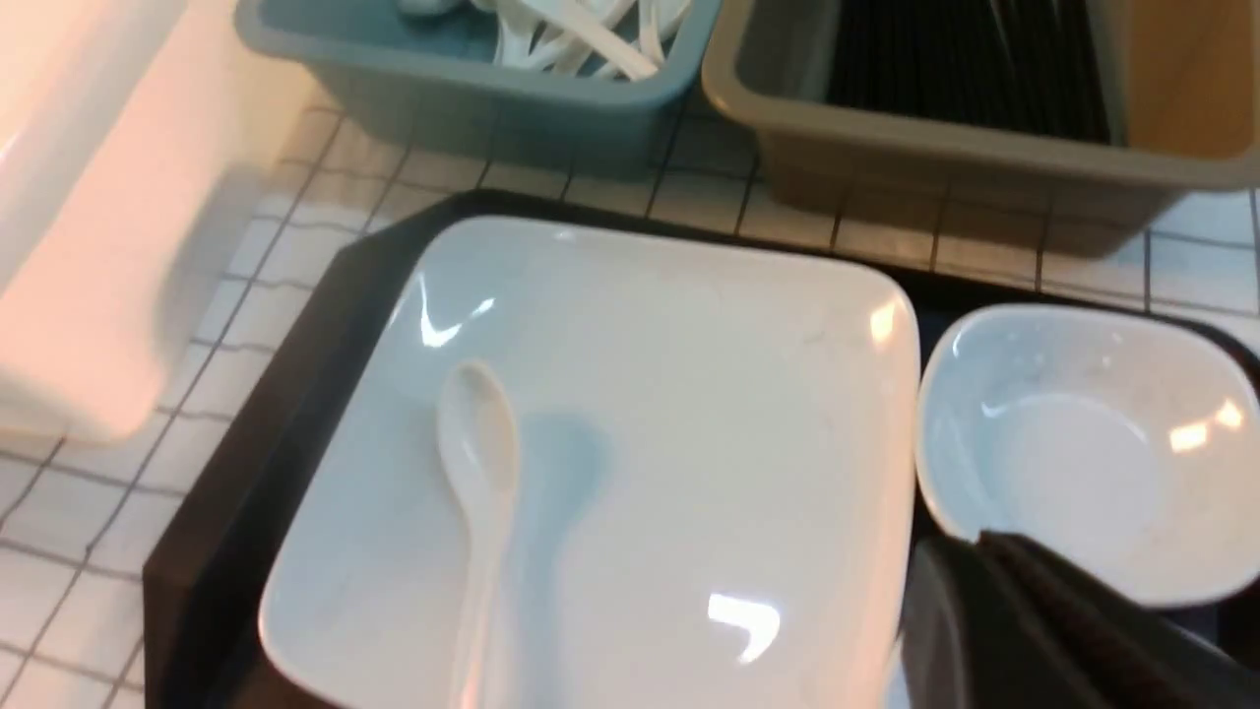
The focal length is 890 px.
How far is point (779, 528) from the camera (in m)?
0.362
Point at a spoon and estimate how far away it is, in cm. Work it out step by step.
Pixel: (478, 444)
Opposite edges: (475, 360), (486, 653)
Apparent size = √((486 − 475)² + (653 − 360)²) = 293 px
Real size ≈ 13.1 cm
Distance = focal length × real size / apparent size = 890 × 13.1 / 293 = 39.8 cm
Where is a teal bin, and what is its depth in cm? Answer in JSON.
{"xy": [400, 65], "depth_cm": 40.6}
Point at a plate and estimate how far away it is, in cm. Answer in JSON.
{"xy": [706, 365], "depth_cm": 40.3}
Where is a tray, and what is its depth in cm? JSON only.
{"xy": [208, 668], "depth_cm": 35.0}
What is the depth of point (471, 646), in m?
0.346
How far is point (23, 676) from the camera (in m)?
0.361
